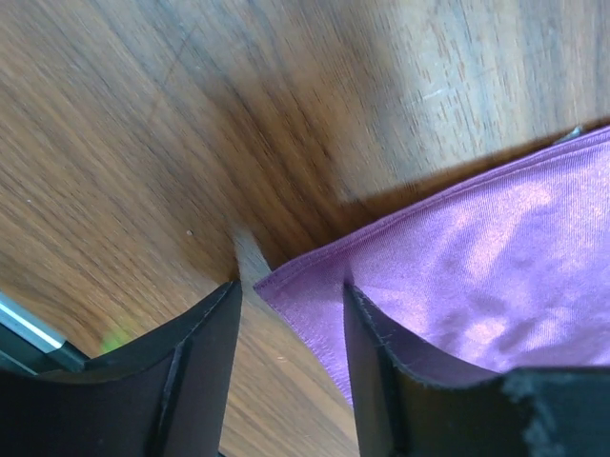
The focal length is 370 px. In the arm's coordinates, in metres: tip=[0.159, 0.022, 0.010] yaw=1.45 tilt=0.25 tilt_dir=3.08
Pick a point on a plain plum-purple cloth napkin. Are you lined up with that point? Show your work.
Plain plum-purple cloth napkin: pixel (492, 268)
Going straight down, the gripper lands at: (290, 291)
Error right in the picture ≈ 0.077 m
Error up in the picture ≈ 0.012 m
Picture right, in the arm's axes = (cos(yaw), sin(yaw)) = (cos(1.45), sin(1.45)) = (0.121, 0.993)
Picture up, in the arm's axes = (-sin(yaw), cos(yaw)) = (-0.993, 0.121)
Move = error right × picture right + error up × picture up = 0.077 × (0.121, 0.993) + 0.012 × (-0.993, 0.121) = (-0.003, 0.078) m
Target = tip + move = (0.159, 0.022) + (-0.003, 0.078) = (0.156, 0.100) m
Length of the move = √((-0.003)² + 0.078²) = 0.078 m
Lined up (within 0.02 m)? 0.078 ≥ 0.02, so no
